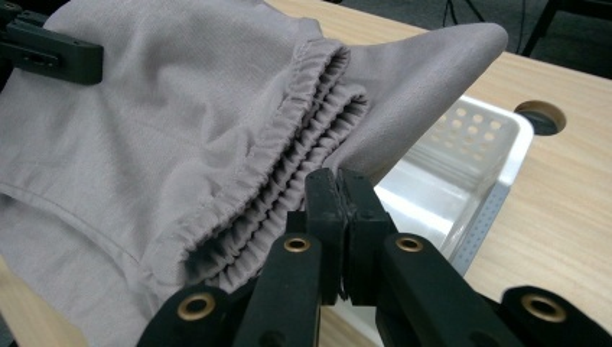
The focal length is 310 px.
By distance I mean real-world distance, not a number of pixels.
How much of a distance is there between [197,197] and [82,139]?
8.7cm

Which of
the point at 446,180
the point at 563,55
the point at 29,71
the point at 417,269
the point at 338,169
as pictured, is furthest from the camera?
the point at 563,55

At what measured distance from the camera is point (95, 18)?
179 millimetres

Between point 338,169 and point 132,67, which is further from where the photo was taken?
point 132,67

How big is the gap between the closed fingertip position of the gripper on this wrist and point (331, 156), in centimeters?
3.3

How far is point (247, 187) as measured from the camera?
14.6 centimetres

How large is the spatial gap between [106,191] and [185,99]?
74 mm

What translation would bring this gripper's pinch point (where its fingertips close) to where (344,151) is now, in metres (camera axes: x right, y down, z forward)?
(0.008, -0.016, 0.021)

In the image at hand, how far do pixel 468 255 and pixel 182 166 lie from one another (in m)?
0.193

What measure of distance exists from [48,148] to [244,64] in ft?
0.445

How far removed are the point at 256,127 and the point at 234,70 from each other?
4.3cm

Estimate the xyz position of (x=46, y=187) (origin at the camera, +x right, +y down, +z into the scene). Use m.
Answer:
(-0.161, 0.009, 0.194)

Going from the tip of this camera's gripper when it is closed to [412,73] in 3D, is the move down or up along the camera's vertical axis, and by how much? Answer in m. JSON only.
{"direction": "up", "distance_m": 0.048}

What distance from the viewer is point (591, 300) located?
253mm

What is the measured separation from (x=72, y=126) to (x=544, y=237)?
38.3cm

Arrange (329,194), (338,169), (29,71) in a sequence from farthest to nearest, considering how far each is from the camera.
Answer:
(29,71) → (338,169) → (329,194)

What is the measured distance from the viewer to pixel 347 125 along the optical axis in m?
0.151

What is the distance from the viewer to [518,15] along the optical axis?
1.319m

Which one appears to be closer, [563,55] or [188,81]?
[188,81]

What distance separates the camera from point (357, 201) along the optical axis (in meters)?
0.085

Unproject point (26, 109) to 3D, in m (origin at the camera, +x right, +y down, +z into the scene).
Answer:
(-0.173, -0.040, 0.193)

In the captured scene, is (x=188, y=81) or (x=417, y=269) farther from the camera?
(x=188, y=81)

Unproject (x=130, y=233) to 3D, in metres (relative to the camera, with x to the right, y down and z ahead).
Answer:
(-0.099, 0.034, 0.177)

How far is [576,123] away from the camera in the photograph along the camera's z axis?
0.332 m

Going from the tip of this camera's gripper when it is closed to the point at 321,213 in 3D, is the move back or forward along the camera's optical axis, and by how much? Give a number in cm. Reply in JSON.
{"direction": "back", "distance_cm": 3.1}

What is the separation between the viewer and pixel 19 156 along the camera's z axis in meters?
0.196

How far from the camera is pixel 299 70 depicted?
172mm
